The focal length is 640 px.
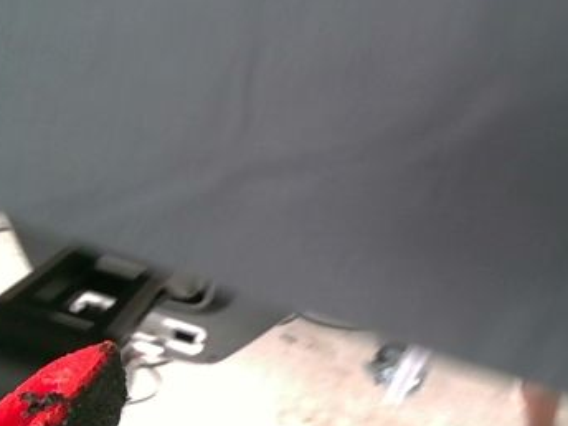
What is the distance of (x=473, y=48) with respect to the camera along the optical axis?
209mm

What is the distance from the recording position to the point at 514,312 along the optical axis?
255mm

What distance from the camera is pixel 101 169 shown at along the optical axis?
26.6 centimetres

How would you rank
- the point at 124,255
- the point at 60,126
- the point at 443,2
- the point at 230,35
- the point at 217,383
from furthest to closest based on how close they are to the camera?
the point at 217,383
the point at 124,255
the point at 60,126
the point at 230,35
the point at 443,2

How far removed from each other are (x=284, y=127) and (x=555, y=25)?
0.338 ft

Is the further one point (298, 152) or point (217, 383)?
point (217, 383)

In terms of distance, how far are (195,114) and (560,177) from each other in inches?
5.46

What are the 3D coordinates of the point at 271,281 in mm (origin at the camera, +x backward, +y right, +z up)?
(-273, -4, -29)

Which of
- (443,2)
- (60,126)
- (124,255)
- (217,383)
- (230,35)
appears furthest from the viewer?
(217,383)

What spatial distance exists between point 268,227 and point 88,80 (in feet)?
0.29

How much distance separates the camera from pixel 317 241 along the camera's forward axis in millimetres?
259

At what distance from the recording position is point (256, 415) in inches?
64.13

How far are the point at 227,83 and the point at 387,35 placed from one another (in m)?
0.06

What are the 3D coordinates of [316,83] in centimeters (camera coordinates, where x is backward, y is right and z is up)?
(-22.8, 1.2, 4.7)

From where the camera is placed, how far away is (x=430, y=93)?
0.22 meters

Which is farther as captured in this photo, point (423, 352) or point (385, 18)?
point (423, 352)

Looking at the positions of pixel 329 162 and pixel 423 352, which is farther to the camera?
pixel 423 352

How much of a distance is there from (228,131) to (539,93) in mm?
115

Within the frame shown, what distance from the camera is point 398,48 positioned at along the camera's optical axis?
216 mm

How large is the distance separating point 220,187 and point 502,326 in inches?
5.14

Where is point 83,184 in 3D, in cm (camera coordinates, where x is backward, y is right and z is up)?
(-27.1, -8.0, 1.2)

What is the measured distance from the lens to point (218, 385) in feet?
5.28

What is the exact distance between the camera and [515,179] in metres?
0.23
